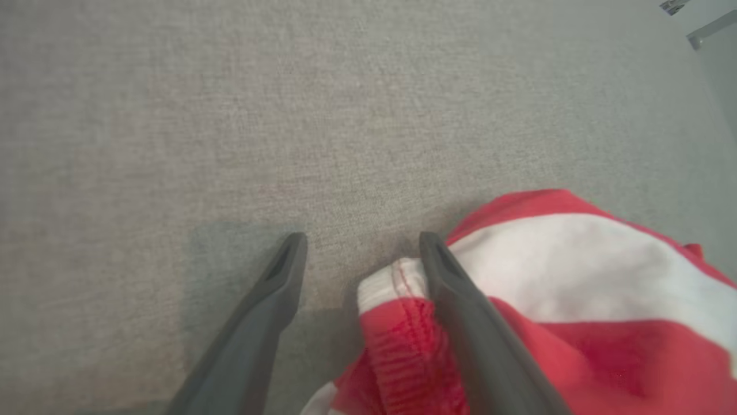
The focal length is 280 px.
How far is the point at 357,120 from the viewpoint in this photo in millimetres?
121

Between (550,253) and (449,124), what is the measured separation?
0.244ft

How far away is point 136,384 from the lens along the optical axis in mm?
79

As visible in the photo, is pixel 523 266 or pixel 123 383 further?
pixel 523 266

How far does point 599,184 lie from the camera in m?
0.178

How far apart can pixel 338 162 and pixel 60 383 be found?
10.9 centimetres

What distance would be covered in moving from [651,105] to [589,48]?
8.5 centimetres

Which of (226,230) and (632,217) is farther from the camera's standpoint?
(632,217)

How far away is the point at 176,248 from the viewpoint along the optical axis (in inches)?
3.50

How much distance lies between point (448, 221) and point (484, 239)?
0.021 metres

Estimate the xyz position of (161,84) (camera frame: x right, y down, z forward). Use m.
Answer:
(-0.073, -0.048, 0.097)

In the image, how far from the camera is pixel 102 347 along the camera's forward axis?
78 mm

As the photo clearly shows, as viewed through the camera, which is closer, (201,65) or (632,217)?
(201,65)

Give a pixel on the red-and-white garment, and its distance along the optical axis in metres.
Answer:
[576,271], 0.108 metres

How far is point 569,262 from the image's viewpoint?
4.29 inches

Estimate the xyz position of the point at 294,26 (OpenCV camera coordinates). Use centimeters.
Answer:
(-3.2, -8.5, 12.1)

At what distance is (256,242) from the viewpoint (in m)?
0.098

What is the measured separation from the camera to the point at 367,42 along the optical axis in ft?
0.436
